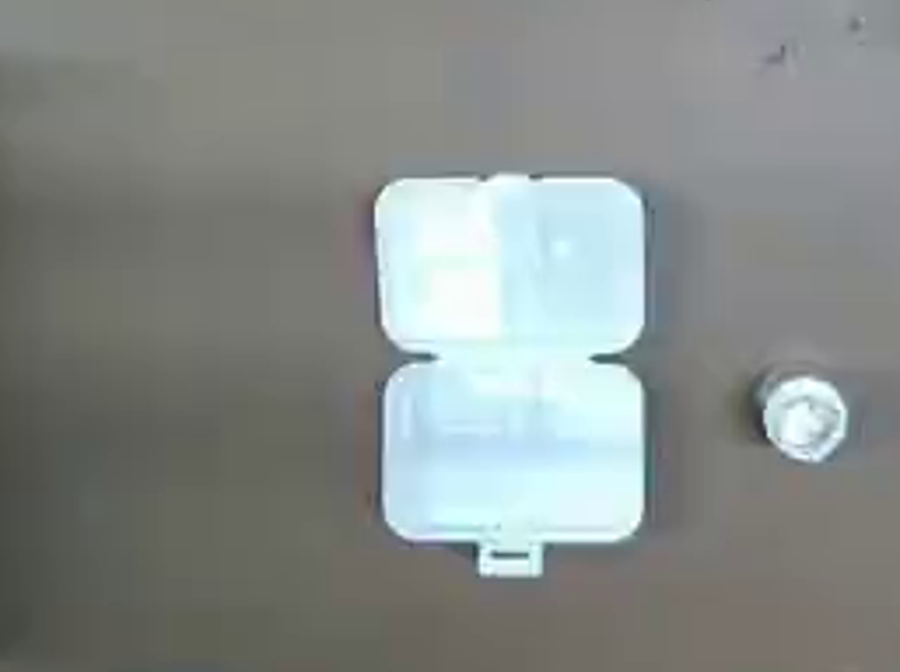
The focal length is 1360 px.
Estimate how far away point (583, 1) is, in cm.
56.6
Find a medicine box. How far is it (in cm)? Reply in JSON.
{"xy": [513, 362], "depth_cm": 57.3}
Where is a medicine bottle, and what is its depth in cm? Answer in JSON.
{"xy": [803, 418], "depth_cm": 53.9}
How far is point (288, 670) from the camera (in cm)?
60.8
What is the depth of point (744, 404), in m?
0.588
